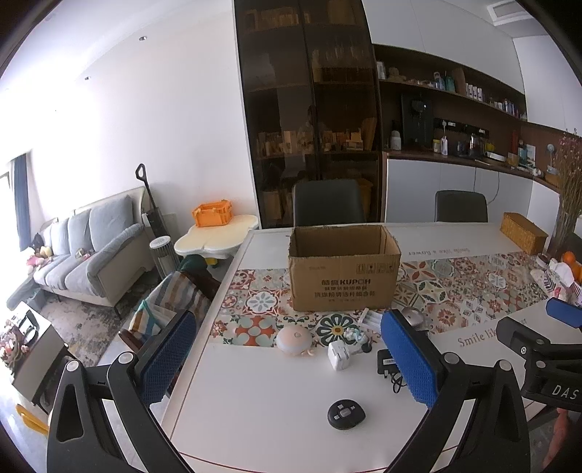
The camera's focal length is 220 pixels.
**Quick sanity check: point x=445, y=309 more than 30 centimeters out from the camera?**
yes

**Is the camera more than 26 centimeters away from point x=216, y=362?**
yes

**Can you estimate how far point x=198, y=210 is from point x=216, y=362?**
roughly 148.5 centimeters

